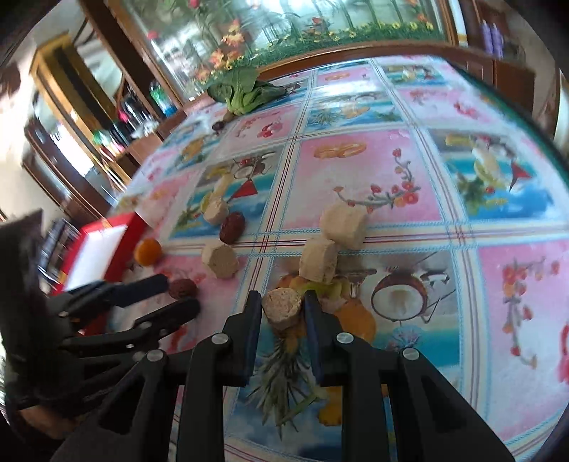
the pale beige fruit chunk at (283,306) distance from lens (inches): 4.4
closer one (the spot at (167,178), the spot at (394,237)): spot at (394,237)
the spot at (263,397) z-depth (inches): 3.8
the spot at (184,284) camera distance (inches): 6.0
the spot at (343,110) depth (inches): 9.7
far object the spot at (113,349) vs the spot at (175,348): spot at (175,348)
